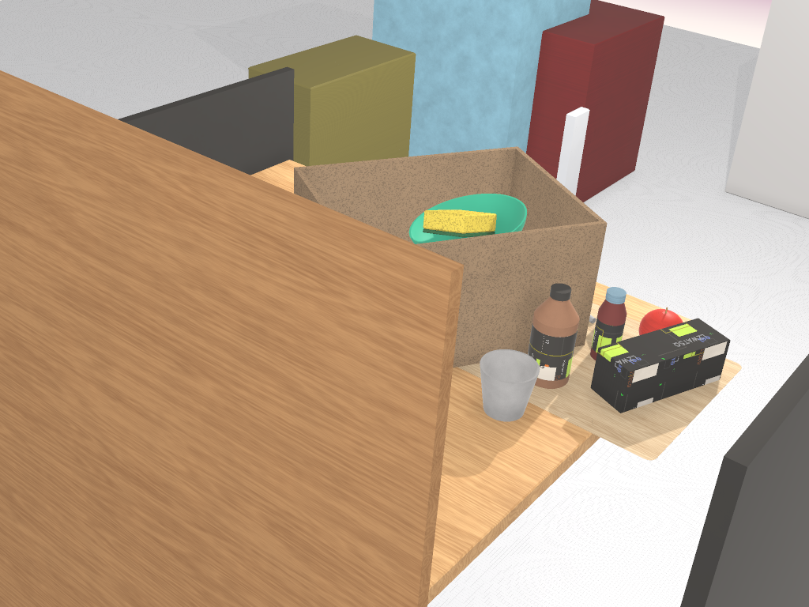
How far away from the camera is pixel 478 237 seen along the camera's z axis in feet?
4.825

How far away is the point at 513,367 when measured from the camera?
149.4 cm

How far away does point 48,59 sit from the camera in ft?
15.978

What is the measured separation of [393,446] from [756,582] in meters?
0.421

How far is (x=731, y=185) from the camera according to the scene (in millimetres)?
4020

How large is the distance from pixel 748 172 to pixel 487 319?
274.3 cm

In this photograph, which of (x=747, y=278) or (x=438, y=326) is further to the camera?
(x=747, y=278)

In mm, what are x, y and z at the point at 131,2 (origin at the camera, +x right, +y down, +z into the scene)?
(-1536, -1691, 5773)

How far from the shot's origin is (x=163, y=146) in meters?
1.132

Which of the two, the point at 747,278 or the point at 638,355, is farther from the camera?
the point at 747,278

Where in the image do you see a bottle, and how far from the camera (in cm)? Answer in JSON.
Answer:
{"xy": [610, 320], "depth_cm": 157.0}

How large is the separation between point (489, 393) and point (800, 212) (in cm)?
284.6

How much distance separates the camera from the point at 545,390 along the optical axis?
5.048ft

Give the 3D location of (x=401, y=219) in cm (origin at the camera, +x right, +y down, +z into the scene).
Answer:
(-0.5, -14.4, 175.3)

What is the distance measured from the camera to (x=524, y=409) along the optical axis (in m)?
1.468

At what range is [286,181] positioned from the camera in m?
2.113

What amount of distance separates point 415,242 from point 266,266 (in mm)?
553

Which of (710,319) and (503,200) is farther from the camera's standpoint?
(710,319)
